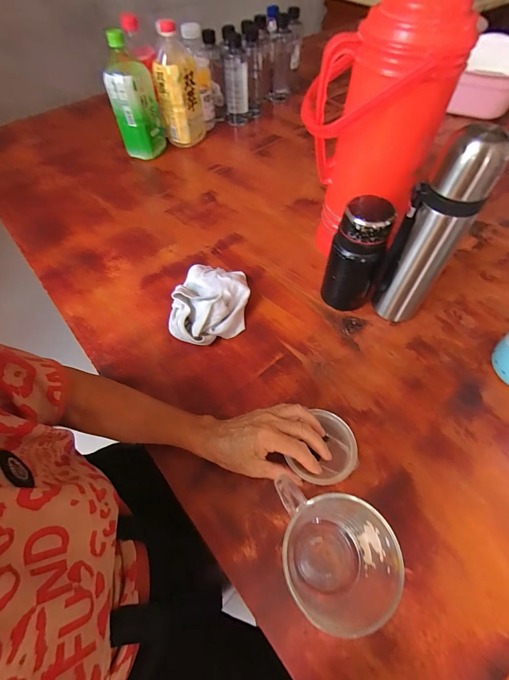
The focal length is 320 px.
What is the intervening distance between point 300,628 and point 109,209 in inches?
28.90

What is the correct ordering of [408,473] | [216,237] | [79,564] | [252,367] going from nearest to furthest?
[79,564]
[408,473]
[252,367]
[216,237]

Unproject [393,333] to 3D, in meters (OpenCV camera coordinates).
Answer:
(0.209, -0.010, 0.478)

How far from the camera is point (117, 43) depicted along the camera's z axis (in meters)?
0.63

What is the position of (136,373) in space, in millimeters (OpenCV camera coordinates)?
(-166, 47, 448)

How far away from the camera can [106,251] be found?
58.8 centimetres

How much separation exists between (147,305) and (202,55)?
26.75 inches

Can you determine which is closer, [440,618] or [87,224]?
[440,618]

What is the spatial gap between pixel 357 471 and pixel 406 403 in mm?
117

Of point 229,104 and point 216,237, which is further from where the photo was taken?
point 229,104

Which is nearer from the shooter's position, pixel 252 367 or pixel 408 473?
pixel 408 473

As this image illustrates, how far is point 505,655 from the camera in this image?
283 millimetres

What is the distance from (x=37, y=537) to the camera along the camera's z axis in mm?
232

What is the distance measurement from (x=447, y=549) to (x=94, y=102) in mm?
1316

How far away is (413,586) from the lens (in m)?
0.31

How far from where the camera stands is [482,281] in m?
0.53

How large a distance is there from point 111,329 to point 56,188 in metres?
0.47

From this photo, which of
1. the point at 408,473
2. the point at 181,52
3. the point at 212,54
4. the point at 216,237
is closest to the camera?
the point at 408,473

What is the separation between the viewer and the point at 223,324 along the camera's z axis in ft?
1.52

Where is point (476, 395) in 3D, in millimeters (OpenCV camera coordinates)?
(293, 73, 419)

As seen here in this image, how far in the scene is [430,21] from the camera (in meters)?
0.32

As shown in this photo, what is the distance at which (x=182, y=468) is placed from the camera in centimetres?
38.0

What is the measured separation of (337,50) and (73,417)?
51.6 cm
